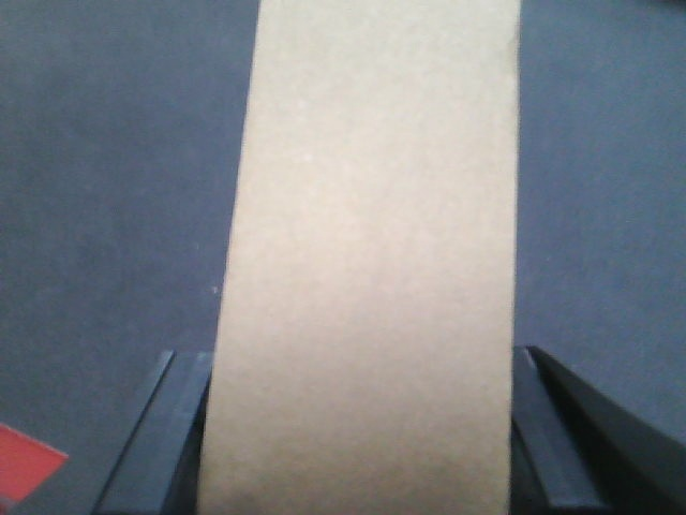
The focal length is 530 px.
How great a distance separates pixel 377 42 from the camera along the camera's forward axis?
9.3 centimetres

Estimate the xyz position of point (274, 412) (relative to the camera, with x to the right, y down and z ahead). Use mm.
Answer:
(-10, 26, 81)

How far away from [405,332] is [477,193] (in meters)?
0.025

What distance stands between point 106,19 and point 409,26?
26.27 inches

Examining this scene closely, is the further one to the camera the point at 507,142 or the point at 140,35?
the point at 140,35

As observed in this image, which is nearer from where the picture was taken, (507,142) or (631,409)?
(507,142)

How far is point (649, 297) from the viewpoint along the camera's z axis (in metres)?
0.467

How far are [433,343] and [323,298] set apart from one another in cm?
1.8

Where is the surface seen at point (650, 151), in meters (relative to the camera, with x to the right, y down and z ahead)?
(0.350, -0.100, 0.610)

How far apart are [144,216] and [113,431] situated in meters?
0.408

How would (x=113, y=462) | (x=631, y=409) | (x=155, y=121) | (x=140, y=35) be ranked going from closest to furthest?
(x=113, y=462)
(x=631, y=409)
(x=155, y=121)
(x=140, y=35)

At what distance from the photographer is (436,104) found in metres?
0.090

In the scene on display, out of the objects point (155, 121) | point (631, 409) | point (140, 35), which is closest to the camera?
point (631, 409)

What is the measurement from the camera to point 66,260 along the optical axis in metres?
0.426

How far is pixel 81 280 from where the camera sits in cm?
41.7

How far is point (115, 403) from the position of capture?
36.4 cm

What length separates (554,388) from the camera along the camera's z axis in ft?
0.293

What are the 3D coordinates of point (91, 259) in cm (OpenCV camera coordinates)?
(-20.1, 1.5, 43.0)

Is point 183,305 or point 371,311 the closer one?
point 371,311

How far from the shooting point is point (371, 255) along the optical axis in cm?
8.5

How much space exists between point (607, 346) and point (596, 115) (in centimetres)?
33.4

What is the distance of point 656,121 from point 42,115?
68.7 centimetres

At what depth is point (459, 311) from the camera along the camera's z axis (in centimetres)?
8.3
